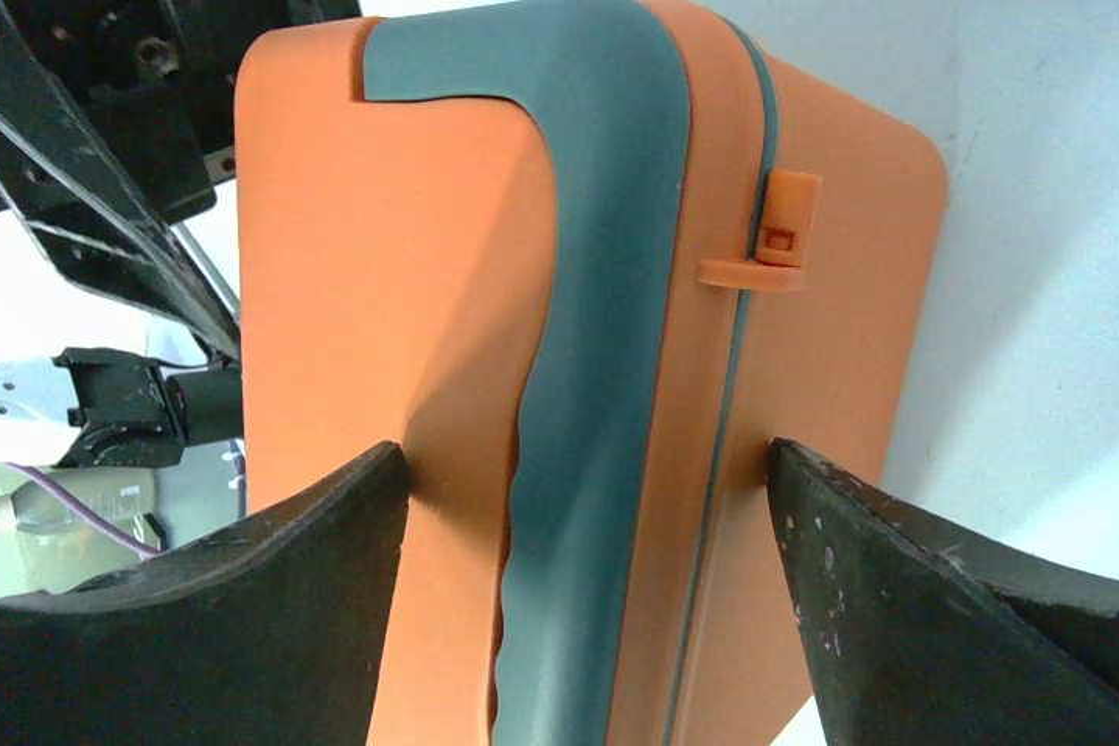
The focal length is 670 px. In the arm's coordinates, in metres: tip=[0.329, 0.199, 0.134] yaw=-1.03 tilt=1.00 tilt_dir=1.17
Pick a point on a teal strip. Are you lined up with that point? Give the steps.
Teal strip: at (577, 58)
Going straight down, the gripper lands at: (592, 452)
Offset right in the image ≈ 0.027 m, ignoring height (the point only appears left of the landing spot because of the viewpoint)
Offset up in the image ≈ 0.070 m
Image right, in the arm's axes = (cos(yaw), sin(yaw)) = (cos(-1.03), sin(-1.03)) = (0.515, -0.857)
Image up, in the arm's axes = (-sin(yaw), cos(yaw)) = (0.857, 0.515)
Move = offset right × image right + offset up × image up = 0.027 × (0.515, -0.857) + 0.070 × (0.857, 0.515) = (0.074, 0.013) m
Goal = tip + move = (0.329, 0.199) + (0.074, 0.013) = (0.403, 0.212) m
Distance to move = √(0.074² + 0.013²) = 0.075 m
Lined up (within 0.02 m)? 0.075 ≥ 0.02, so no
